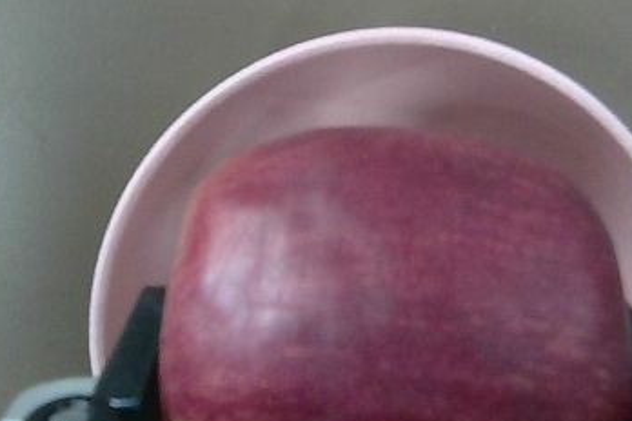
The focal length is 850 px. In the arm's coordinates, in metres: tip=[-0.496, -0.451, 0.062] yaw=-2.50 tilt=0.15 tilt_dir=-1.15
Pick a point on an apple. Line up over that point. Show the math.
Apple: pixel (393, 320)
Where the gripper would land: (373, 332)
Gap right in the picture ≈ 0.000 m
Gap up in the picture ≈ 0.015 m
Picture right, in the arm's axes = (cos(yaw), sin(yaw)) = (cos(-2.50), sin(-2.50)) = (-0.801, -0.598)
Picture up, in the arm's axes = (-sin(yaw), cos(yaw)) = (0.598, -0.801)
Move = gap right × picture right + gap up × picture up = 0.000 × (-0.801, -0.598) + 0.015 × (0.598, -0.801) = (0.009, -0.012) m
New position = tip + move = (-0.496, -0.451) + (0.009, -0.012) = (-0.487, -0.463) m
Length of the move = √(0.009² + (-0.012)²) = 0.015 m
Lined up before moving (within 0.02 m)? 0.015 < 0.02, so yes
